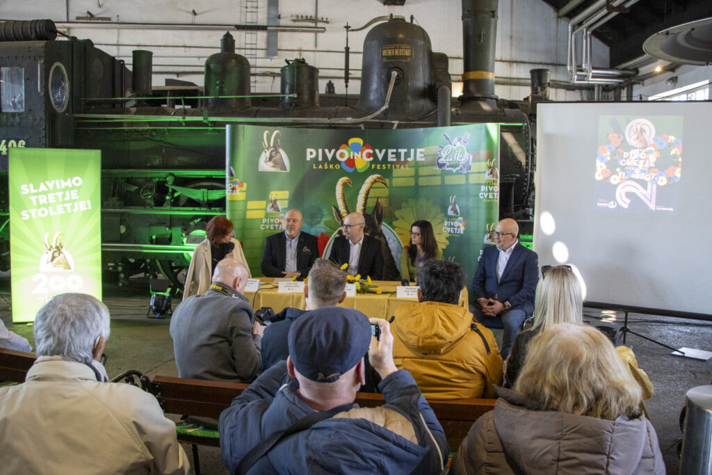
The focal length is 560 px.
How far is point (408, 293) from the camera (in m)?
4.25
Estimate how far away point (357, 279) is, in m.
4.49
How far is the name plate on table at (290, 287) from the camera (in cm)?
434.4
